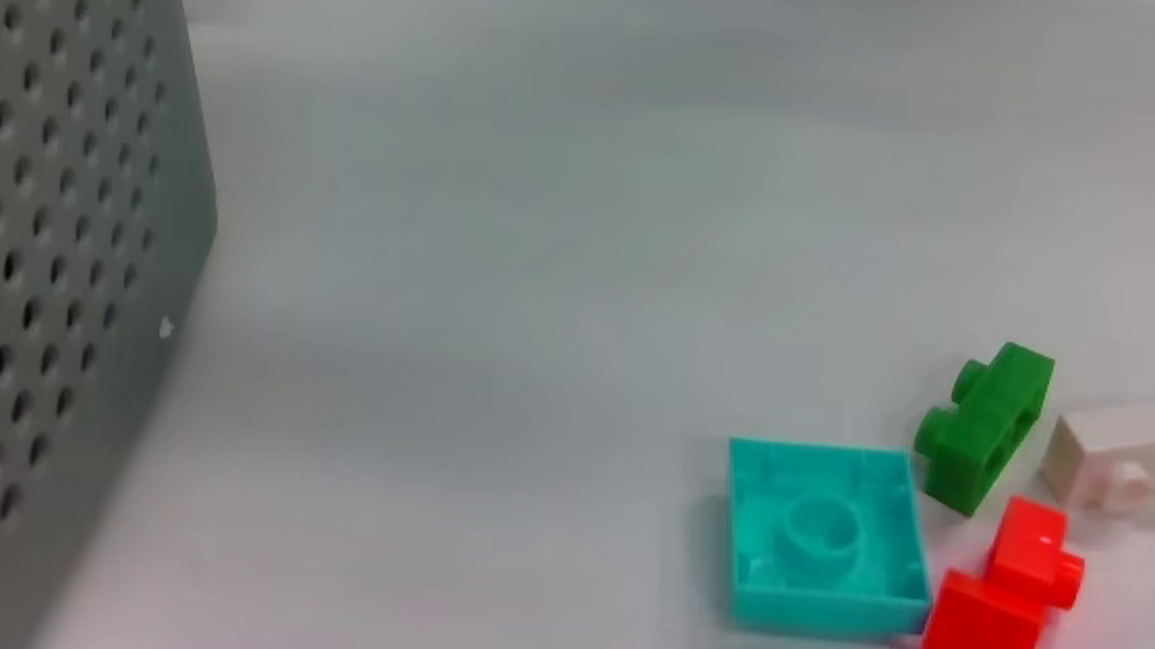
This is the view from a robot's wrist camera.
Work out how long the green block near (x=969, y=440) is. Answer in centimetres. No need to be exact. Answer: 3 centimeters
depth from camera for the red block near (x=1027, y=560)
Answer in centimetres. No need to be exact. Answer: 21 centimeters
